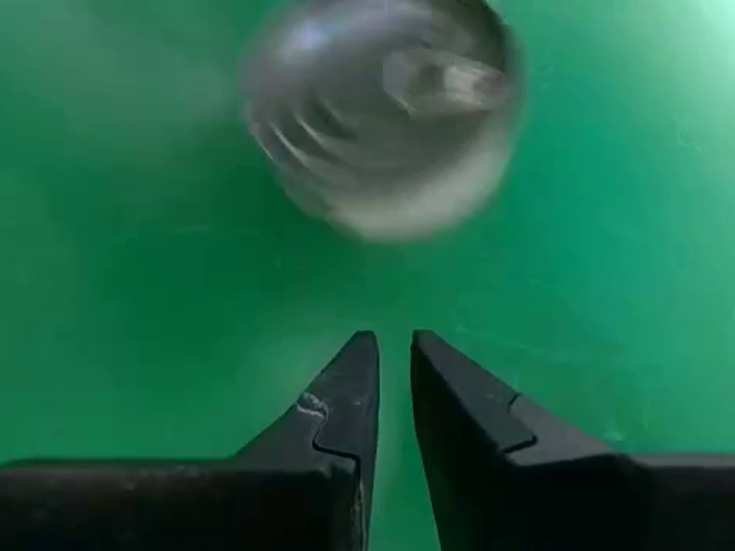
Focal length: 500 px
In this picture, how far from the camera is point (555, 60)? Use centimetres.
18.9

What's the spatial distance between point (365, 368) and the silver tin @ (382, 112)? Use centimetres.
9.5

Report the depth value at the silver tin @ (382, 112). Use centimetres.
15.3

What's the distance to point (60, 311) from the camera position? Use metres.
0.176

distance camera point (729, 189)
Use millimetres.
165

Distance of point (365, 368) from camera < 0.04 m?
no

